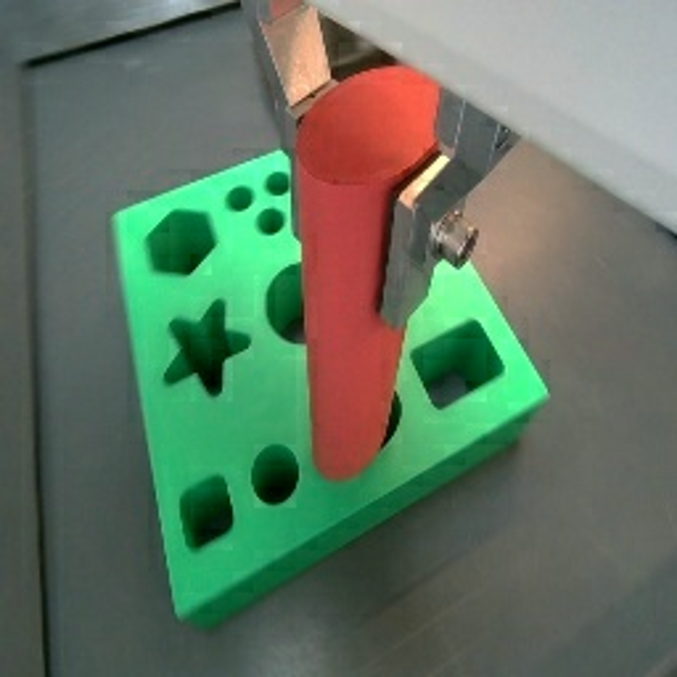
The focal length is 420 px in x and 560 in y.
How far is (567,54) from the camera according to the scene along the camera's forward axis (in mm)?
64

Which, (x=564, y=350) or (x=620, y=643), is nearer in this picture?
(x=620, y=643)

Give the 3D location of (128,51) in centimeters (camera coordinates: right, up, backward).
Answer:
(-24.8, 26.7, -50.4)

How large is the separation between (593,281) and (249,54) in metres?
0.420

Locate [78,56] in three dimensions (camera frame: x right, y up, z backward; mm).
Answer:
(-308, 260, -500)

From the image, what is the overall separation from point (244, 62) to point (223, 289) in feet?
1.002

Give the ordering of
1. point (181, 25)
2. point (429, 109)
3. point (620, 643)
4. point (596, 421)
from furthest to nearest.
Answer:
point (181, 25) > point (596, 421) > point (620, 643) > point (429, 109)

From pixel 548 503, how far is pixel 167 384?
257mm

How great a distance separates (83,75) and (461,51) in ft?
1.812

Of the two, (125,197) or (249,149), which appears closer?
(125,197)

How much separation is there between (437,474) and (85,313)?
0.964 ft

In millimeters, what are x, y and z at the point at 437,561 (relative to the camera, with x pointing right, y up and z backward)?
(68, -105, -260)

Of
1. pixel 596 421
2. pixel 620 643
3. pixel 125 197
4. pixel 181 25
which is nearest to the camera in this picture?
pixel 620 643

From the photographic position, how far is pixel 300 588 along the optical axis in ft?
0.834

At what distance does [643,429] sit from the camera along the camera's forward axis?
0.297m

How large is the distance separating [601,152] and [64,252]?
416 millimetres

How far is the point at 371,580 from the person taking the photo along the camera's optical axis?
25.6cm

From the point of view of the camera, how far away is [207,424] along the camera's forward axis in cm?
24.5

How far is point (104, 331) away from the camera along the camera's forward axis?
13.12 inches

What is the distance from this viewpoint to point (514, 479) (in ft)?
0.924

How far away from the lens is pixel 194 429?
0.799 ft

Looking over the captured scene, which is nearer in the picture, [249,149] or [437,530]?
[437,530]

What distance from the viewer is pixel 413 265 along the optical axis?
0.410 ft
